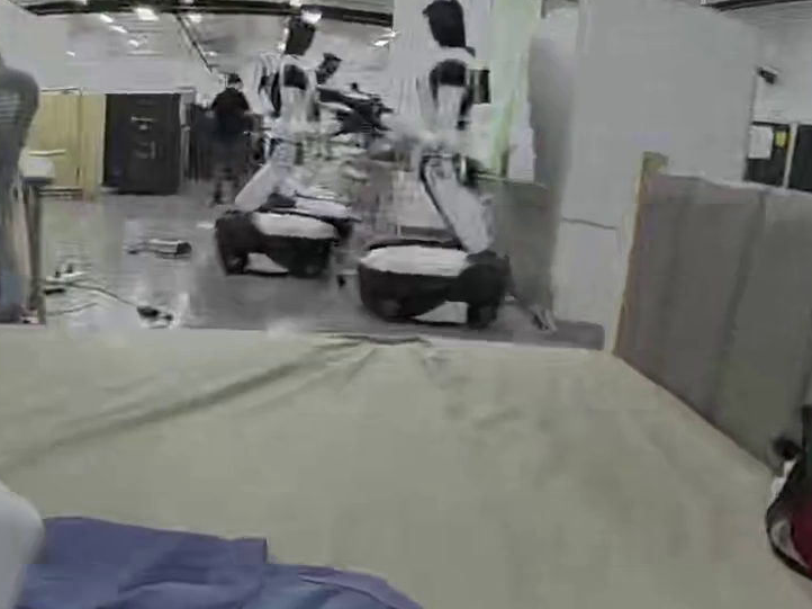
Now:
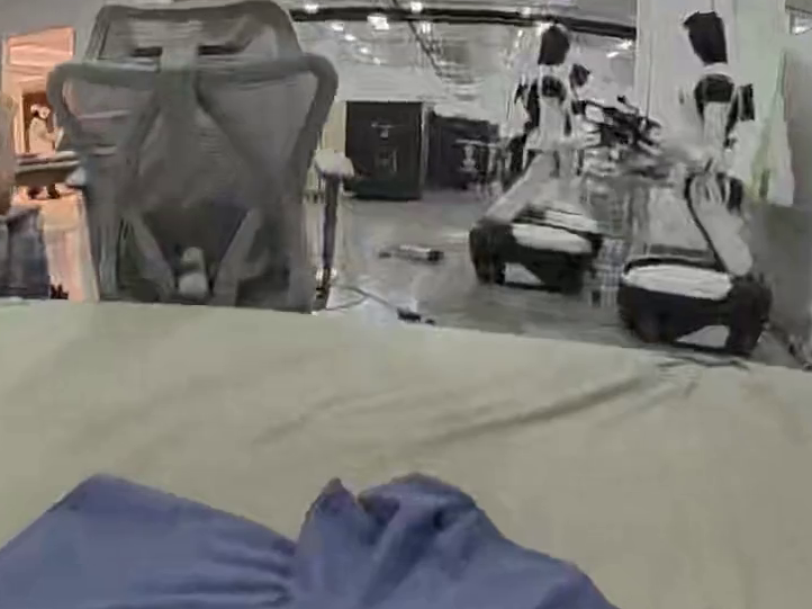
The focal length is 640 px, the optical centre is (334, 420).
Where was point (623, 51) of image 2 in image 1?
[388, 38]
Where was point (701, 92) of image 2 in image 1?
[436, 77]
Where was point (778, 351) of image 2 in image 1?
[521, 321]
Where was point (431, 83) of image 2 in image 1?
[197, 74]
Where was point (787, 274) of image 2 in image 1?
[531, 247]
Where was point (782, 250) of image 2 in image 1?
[526, 225]
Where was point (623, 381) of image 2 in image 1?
[277, 367]
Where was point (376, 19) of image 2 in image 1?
[142, 11]
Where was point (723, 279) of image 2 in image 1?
[460, 257]
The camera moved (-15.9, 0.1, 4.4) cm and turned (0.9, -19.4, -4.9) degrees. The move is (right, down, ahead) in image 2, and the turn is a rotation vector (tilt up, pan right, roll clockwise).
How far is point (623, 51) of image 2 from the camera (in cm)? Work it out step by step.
Match in image 1: (388, 38)
Lens distortion: too large to triangulate
Depth by eye ≈ 627.2 cm
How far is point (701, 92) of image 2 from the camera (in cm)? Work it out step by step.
Match in image 1: (436, 77)
Lens distortion: too large to triangulate
Depth by eye ≈ 221.5 cm
